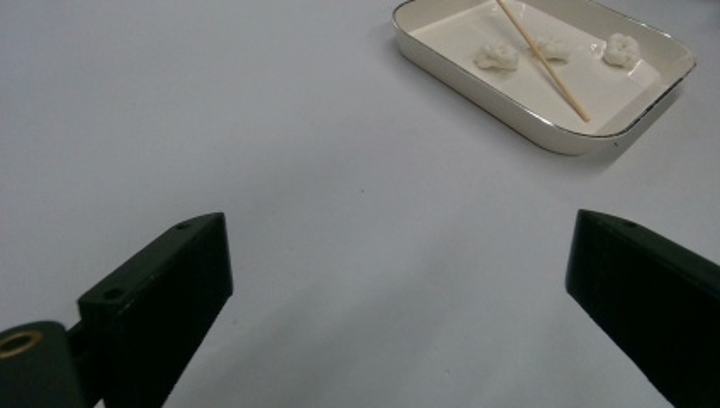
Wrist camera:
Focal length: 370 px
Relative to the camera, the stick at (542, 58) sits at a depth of 0.23 meters.
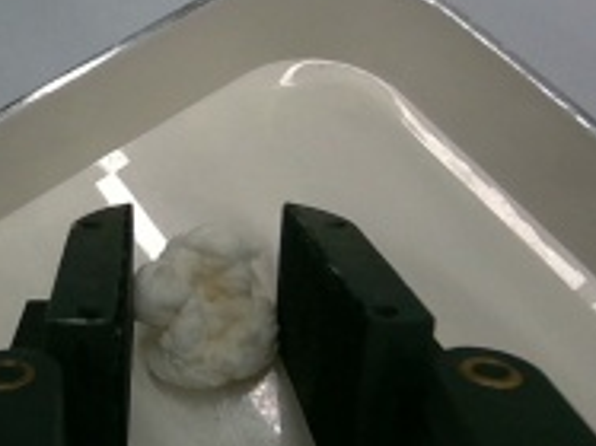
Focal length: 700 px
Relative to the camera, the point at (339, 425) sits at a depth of 0.08 meters.
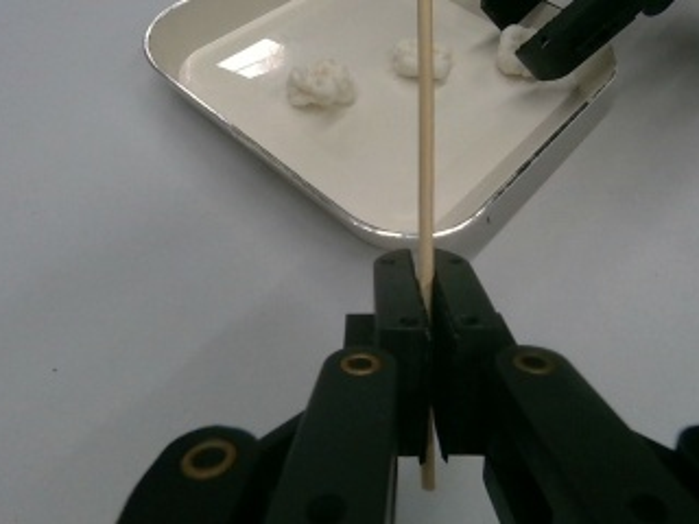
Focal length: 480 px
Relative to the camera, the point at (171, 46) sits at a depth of 0.19 meters.
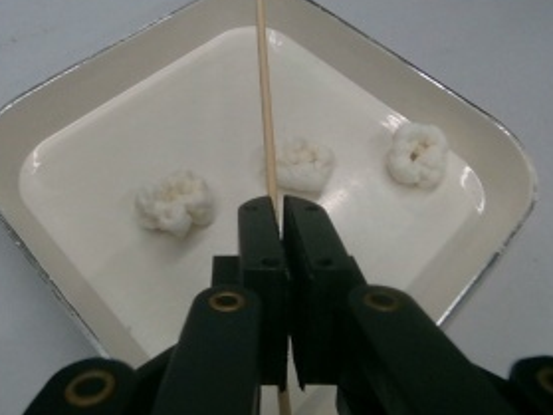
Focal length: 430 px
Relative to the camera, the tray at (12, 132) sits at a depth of 0.14 meters.
